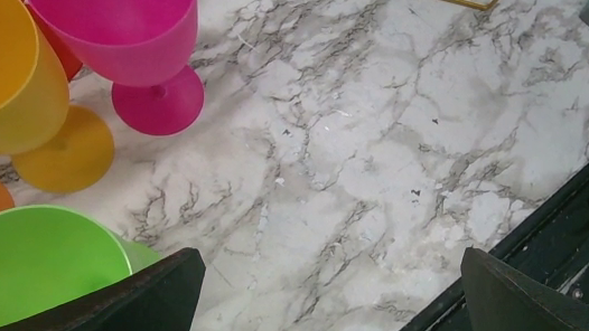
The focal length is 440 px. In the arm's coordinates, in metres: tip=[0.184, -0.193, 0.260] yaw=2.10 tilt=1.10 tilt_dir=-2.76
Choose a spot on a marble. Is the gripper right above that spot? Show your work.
Marble: at (382, 129)
Spot straight below the gripper: (268, 279)
Error right in the image ≈ 0.106 m
Error up in the image ≈ 0.147 m
Image right, in the arm's axes = (cos(yaw), sin(yaw)) = (cos(2.10), sin(2.10)) = (-0.505, 0.863)
Image up, in the arm's axes = (-sin(yaw), cos(yaw)) = (-0.863, -0.505)
Move = error right × image right + error up × image up = 0.106 × (-0.505, 0.863) + 0.147 × (-0.863, -0.505) = (-0.180, 0.017) m
Target = tip + move = (0.184, -0.193) + (-0.180, 0.017) = (0.004, -0.176) m
Distance to move = √((-0.180)² + 0.017²) = 0.181 m
Lined up (within 0.02 m)? 0.181 ≥ 0.02, so no
